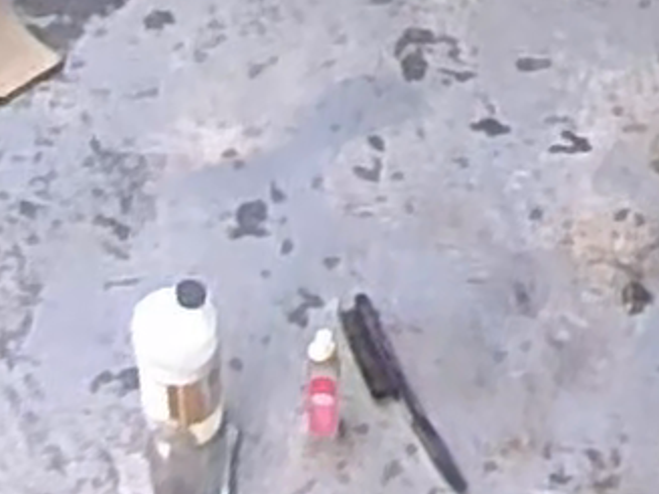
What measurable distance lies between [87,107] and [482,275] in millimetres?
545

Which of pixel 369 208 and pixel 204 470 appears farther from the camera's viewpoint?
pixel 369 208

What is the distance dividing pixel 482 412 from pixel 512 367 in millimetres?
71

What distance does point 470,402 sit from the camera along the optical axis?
5.621 ft

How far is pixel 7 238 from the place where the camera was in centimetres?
187.7

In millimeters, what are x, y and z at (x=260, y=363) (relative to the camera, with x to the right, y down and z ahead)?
(-74, 128, 1745)

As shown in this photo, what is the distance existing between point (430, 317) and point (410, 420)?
138 millimetres

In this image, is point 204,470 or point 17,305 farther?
point 17,305

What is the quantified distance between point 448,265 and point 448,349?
0.394 ft

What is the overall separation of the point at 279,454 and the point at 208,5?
2.317ft

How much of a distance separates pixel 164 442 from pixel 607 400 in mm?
488

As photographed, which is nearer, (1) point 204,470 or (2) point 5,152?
(1) point 204,470

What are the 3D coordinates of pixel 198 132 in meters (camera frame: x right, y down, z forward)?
(-0.160, -0.141, 1.970)

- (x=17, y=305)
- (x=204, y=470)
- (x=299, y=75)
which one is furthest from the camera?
(x=299, y=75)

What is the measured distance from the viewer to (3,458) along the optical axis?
1.65 metres

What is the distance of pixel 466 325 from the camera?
1780 mm

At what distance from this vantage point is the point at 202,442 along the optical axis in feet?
5.42

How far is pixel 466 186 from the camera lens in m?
1.91

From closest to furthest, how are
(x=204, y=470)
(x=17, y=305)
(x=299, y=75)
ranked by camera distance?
(x=204, y=470)
(x=17, y=305)
(x=299, y=75)

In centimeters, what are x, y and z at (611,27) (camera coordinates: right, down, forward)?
(37.6, -29.4, 209.3)

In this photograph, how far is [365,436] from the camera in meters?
1.69

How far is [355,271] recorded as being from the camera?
1824mm

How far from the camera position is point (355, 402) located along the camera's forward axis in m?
1.69
